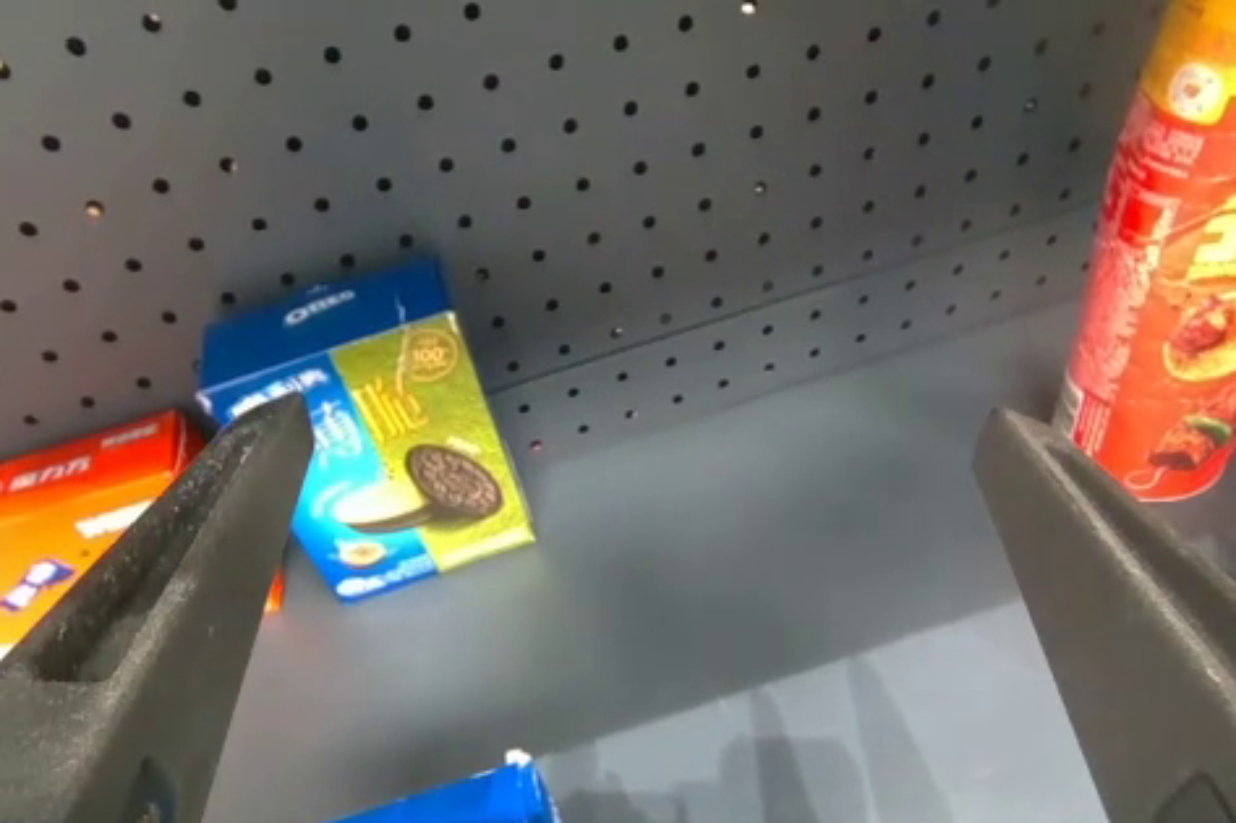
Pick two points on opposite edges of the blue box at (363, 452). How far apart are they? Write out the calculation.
True span ≈ 14.0 cm
Edges: (304, 293), (412, 582)
Apparent span = √((412 − 304)² + (582 − 293)²) = 309 px
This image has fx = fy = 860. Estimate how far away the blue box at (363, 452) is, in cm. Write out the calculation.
Depth = focal length × true span ÷ apparent span = 860 × 14.0 ÷ 309 = 39.0 cm
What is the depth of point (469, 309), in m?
0.375
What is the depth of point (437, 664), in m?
0.371
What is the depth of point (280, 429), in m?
0.116
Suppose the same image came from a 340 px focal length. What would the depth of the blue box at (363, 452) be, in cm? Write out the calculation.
Depth = focal length × true span ÷ apparent span = 340 × 14.0 ÷ 309 = 15.4 cm
